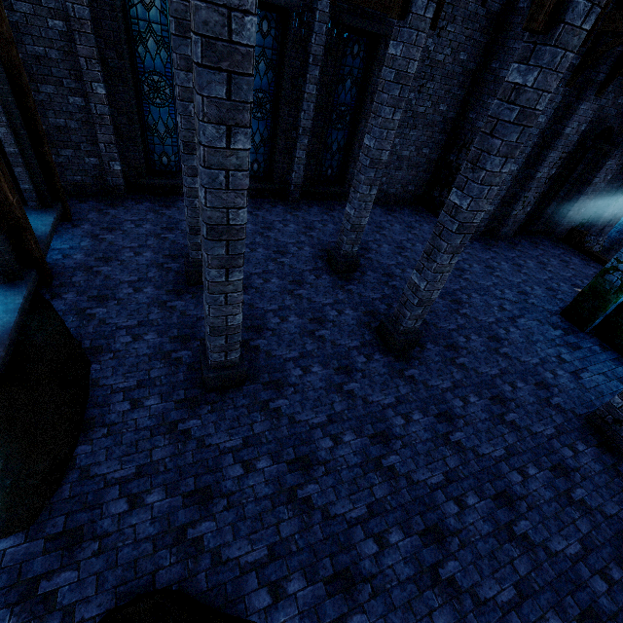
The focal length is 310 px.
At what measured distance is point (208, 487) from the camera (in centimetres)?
439

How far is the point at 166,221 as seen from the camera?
9.49 metres

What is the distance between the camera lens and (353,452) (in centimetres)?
517

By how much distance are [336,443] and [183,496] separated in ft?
7.85

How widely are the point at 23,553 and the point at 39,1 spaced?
10587 mm

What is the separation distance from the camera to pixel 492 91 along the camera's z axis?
36.7 feet

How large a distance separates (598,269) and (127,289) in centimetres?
1741

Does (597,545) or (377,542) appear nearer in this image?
(377,542)

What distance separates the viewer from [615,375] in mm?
8055

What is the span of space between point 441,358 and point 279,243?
225 inches

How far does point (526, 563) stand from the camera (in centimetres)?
443

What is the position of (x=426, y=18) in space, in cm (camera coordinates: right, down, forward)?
(209, -533, 566)

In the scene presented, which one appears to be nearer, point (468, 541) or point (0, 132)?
point (468, 541)

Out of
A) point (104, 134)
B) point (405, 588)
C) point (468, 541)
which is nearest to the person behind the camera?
point (405, 588)

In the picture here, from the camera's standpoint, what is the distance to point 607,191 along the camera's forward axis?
47.6ft

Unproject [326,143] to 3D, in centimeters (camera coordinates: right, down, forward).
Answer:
(57, -635, 1177)

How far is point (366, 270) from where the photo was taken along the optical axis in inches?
376

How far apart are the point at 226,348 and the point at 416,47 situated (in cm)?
661

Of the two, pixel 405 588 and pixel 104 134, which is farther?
pixel 104 134

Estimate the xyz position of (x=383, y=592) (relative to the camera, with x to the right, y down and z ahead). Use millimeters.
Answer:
(894, 3508, 3891)

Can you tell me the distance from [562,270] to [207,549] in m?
14.8

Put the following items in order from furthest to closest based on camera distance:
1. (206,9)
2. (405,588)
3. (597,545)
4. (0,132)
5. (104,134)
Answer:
(104,134)
(0,132)
(597,545)
(405,588)
(206,9)

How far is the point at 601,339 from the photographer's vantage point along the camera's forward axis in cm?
908
